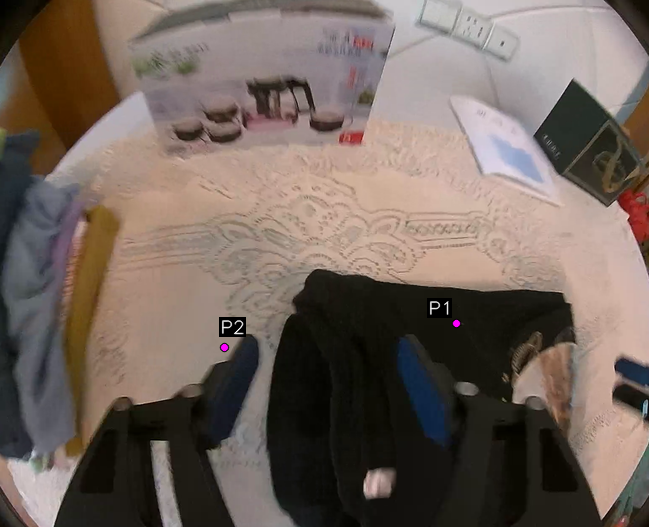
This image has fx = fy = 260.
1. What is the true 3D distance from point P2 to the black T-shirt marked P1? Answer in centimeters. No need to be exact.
16
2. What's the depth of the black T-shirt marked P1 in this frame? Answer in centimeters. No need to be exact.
16
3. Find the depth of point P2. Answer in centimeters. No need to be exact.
15
